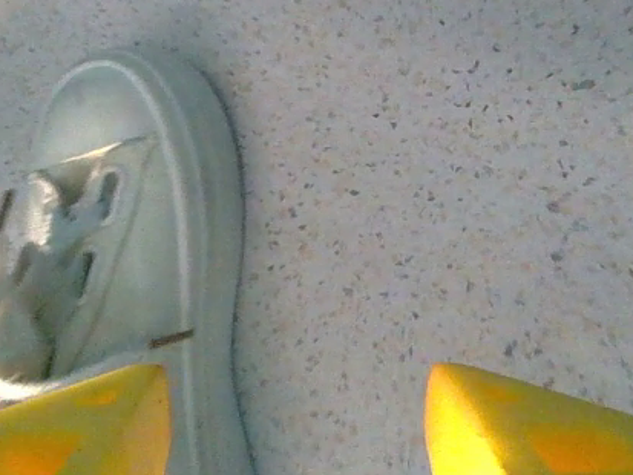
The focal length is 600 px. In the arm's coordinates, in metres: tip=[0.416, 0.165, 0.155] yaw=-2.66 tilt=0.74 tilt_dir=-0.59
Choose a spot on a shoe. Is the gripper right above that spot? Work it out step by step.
Shoe: at (140, 227)
Spot straight below the gripper: (449, 326)
Offset right in the image ≈ -0.102 m
Offset up in the image ≈ 0.038 m
Image right, in the arm's axes = (cos(yaw), sin(yaw)) = (cos(-2.66), sin(-2.66)) = (-0.886, -0.463)
Image up, in the arm's axes = (-sin(yaw), cos(yaw)) = (0.463, -0.886)
Move = offset right × image right + offset up × image up = -0.102 × (-0.886, -0.463) + 0.038 × (0.463, -0.886) = (0.108, 0.014) m
Target = tip + move = (0.416, 0.165) + (0.108, 0.014) = (0.524, 0.179) m
Distance to move = √(0.108² + 0.014²) = 0.109 m
Lined up (within 0.02 m)? 0.109 ≥ 0.02, so no
